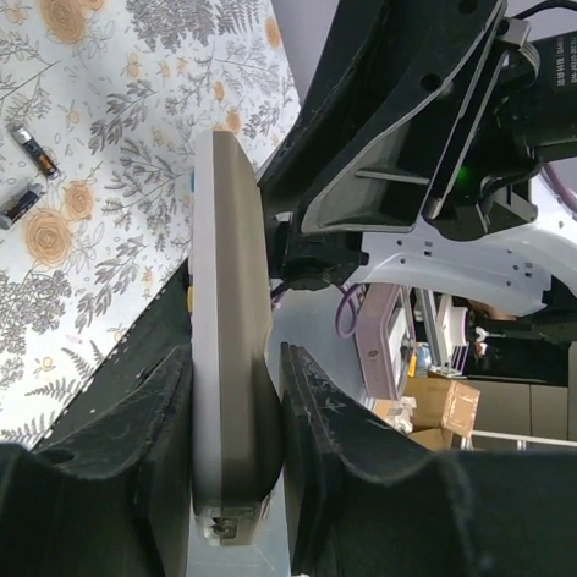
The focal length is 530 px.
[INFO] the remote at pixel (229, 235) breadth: 2 centimetres
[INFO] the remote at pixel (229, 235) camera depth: 15 centimetres
